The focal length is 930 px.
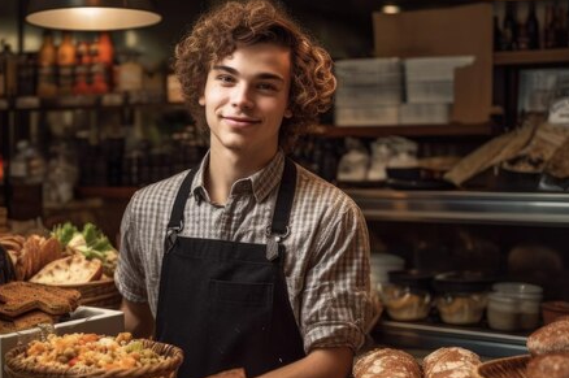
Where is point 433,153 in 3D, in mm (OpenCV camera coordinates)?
(825, -194, 5162)

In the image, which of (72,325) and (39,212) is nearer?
(72,325)

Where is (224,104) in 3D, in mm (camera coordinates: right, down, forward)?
(-161, -225, 2471)

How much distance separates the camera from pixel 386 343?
14.3 feet

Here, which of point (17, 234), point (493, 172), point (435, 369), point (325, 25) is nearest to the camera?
point (435, 369)

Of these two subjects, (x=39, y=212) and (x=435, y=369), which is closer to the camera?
(x=435, y=369)

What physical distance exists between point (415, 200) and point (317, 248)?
6.31ft

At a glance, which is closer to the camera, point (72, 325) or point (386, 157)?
point (72, 325)

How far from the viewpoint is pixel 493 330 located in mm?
4095

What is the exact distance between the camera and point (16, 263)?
10.7 feet

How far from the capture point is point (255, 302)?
2.48 m

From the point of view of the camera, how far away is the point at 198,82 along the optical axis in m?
2.76

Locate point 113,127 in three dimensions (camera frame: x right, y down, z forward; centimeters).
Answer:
(-124, -44, 670)

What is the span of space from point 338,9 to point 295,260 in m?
3.62

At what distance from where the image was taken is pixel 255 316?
248 cm

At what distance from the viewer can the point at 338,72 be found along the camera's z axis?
4.98m

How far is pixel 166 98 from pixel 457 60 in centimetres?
195

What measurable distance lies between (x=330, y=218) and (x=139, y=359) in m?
0.68

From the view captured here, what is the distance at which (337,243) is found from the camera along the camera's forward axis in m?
2.46

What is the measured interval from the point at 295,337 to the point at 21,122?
16.6ft

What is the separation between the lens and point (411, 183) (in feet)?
14.4

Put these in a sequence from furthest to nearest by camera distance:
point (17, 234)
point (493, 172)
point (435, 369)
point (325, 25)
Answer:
point (325, 25) > point (493, 172) > point (17, 234) > point (435, 369)

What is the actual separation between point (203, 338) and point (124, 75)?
12.1 ft
